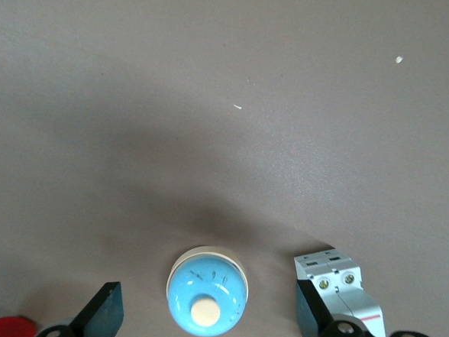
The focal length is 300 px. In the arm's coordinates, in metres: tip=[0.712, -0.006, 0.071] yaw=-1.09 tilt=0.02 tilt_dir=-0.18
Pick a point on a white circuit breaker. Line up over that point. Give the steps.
White circuit breaker: at (341, 292)
Spot straight below the gripper: (212, 249)
Gap right in the image ≈ 0.086 m
Gap up in the image ≈ -0.020 m
Image right, in the arm's axes = (cos(yaw), sin(yaw)) = (cos(-1.09), sin(-1.09)) = (0.462, -0.887)
Image up, in the arm's axes = (-sin(yaw), cos(yaw)) = (0.887, 0.462)
Move = gap right · image right + gap up · image up = 0.086 · (0.462, -0.887) + (-0.020) · (0.887, 0.462) = (0.022, -0.086) m
Goal = tip + move = (0.712, -0.006) + (0.022, -0.086) = (0.734, -0.092) m
Distance to move = √(0.022² + (-0.086)²) = 0.089 m
Lined up already (within 0.02 m)? 0.089 ≥ 0.02, so no
